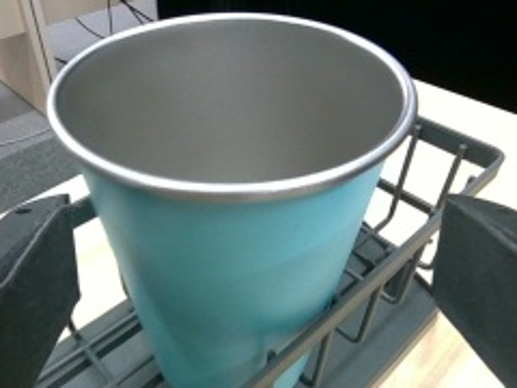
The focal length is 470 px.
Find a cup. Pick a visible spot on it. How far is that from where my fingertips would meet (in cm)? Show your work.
Where the fingertips would meet: at (257, 216), depth ~ 11.4 cm
Cup: at (235, 240), depth ~ 9.5 cm
Forward = object depth - fingertip depth = 9.5 - 11.4 = -1.9 cm
Right of the fingertips ~ -0.6 cm
Down from the fingertips ~ 0.4 cm
Straight-line distance = sqrt(forward**2 + right**2 + down**2) = sqrt((-1.9)**2 + (-0.6)**2 + 0.4**2) = 2.0 cm
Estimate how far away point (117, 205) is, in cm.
10.0
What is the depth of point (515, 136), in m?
0.379
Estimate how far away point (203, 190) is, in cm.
8.4
